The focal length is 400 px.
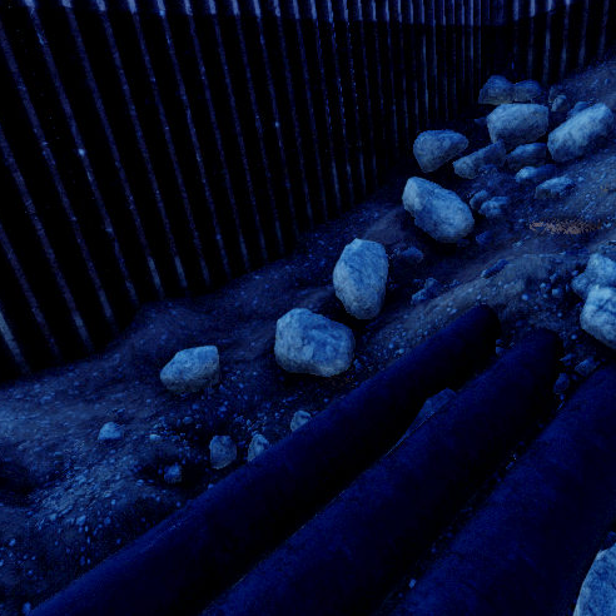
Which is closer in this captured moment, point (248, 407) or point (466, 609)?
point (466, 609)

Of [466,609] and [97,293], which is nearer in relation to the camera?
[466,609]

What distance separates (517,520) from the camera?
8.35 feet

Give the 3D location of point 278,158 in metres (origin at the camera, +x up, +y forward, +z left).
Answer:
(3.40, 9.03, 0.66)

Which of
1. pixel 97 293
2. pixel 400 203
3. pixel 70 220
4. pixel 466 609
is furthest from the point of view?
pixel 400 203

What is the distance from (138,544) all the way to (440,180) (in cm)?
1058

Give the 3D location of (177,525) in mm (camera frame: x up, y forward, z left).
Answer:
(-1571, 2960, 945)

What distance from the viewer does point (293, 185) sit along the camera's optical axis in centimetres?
955

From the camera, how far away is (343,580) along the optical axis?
2.49 meters

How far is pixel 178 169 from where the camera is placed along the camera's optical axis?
767 cm

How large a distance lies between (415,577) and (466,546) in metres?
1.24

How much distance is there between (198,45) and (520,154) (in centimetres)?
757

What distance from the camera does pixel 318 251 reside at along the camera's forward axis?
9460 millimetres

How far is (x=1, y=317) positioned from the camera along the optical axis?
6.48 m

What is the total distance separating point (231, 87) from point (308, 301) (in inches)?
179

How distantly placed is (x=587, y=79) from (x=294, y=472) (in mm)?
13733

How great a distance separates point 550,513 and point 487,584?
2.20ft

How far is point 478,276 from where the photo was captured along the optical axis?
712cm

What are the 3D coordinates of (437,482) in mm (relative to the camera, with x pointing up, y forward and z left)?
(-1304, 3010, -973)

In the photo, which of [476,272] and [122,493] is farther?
[476,272]

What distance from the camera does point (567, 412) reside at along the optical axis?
3.38 meters

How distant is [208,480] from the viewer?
5048 mm

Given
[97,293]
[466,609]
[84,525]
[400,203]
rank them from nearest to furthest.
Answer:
[466,609]
[84,525]
[97,293]
[400,203]
